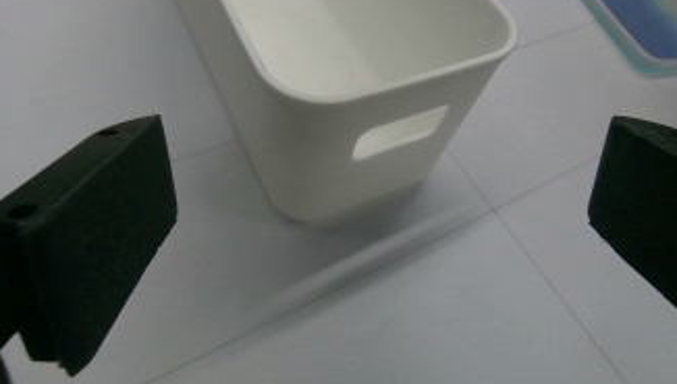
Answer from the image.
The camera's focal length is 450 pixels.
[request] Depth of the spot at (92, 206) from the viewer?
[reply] 0.067 m
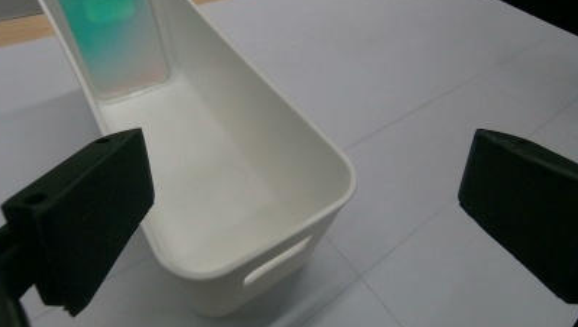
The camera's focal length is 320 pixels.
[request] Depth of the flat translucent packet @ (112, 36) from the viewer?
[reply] 0.287 m
